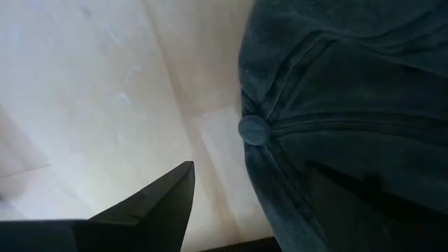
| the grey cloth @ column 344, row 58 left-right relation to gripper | Right |
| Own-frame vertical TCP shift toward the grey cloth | Up |
